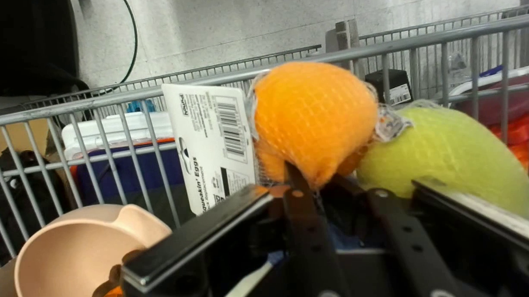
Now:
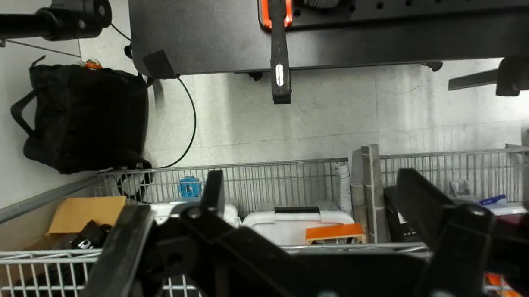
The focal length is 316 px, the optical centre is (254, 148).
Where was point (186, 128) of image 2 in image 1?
[125, 39]
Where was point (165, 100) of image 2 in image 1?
[93, 6]
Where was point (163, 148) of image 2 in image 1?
[103, 67]
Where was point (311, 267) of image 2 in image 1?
on the gripper
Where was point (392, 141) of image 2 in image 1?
[372, 24]
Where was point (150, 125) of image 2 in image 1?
[81, 41]
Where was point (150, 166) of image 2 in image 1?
[86, 88]
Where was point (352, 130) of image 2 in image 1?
[324, 16]
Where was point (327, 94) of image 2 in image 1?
out of view
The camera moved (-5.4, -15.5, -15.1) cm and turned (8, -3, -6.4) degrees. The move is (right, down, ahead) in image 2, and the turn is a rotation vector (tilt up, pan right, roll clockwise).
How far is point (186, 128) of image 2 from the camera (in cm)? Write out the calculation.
Match in image 1: (125, 39)
Lens distortion: small
Corrected for the turn = (125, 39) rotated by (-8, 3, 6.4) degrees = (158, 76)
Shift in y = 76 - 128 = -52 px
Pixels from centre = 76 - 148 = -72 px
Depth = (focal length * move down - pixels from centre * move ahead) / shift = (316 * (-15.5) - (-72) * (-15.1)) / (-52) = (-4898 - 1087.2) / (-52) = -5985.2 / (-52) = 115.1 cm
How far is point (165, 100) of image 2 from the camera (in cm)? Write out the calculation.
Match in image 1: (93, 6)
Lens distortion: small
Corrected for the turn = (93, 6) rotated by (-8, 3, 6.4) degrees = (134, 44)
Shift in y = 44 - 100 = -56 px
Pixels from centre = 44 - 148 = -104 px
Depth = (focal length * move down - pixels from centre * move ahead) / shift = (316 * (-15.5) - (-104) * (-15.1)) / (-56) = (-4898 - 1570.4) / (-56) = -6468.4 / (-56) = 115.5 cm
